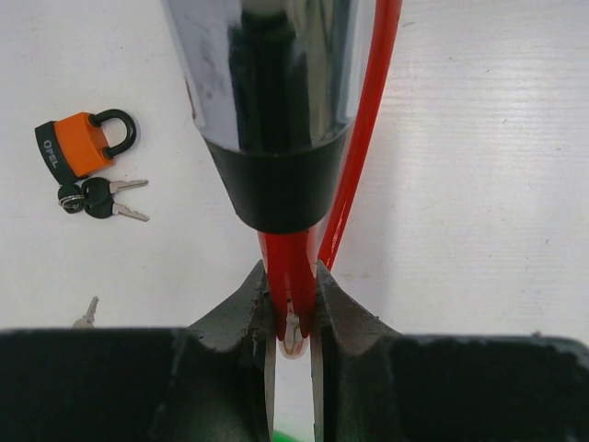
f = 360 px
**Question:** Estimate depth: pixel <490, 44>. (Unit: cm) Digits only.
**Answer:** 21.8

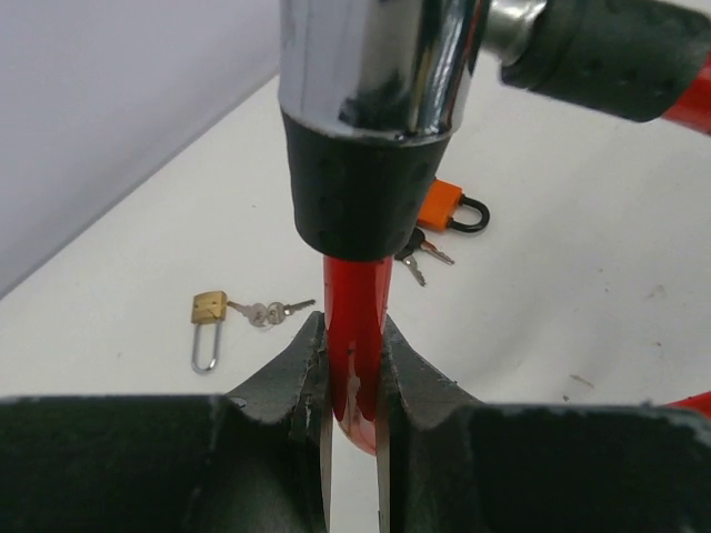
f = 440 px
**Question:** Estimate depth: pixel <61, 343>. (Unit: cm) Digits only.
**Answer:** 42.9

